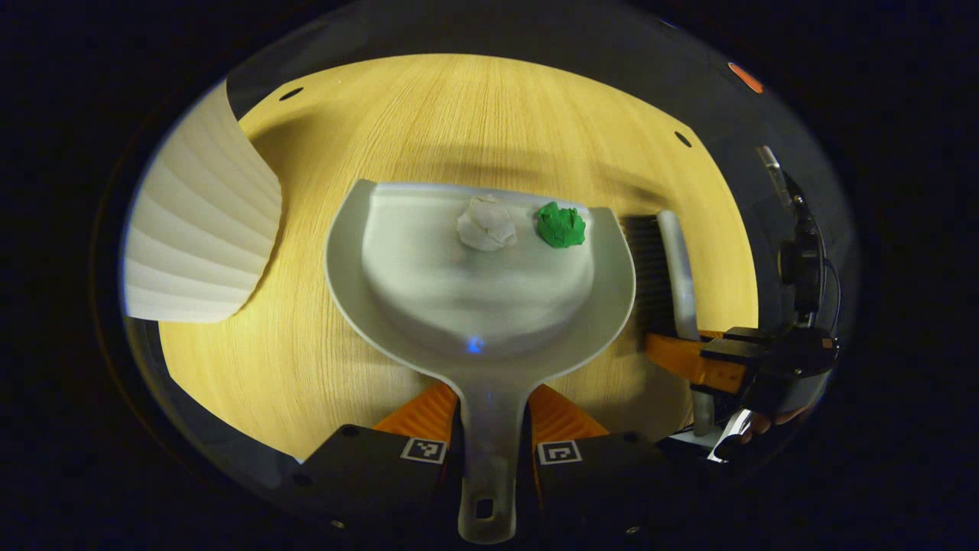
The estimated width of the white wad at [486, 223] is 4.0 centimeters.
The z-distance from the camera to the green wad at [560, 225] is 17.3 centimeters.
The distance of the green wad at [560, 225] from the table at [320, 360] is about 22.0 centimeters.
